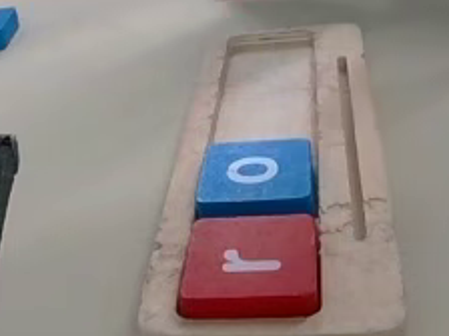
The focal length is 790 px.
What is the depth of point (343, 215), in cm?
20.7
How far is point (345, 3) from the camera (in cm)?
34.3
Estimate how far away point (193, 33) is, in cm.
34.0
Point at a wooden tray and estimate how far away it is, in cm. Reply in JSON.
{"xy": [295, 83], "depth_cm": 28.1}
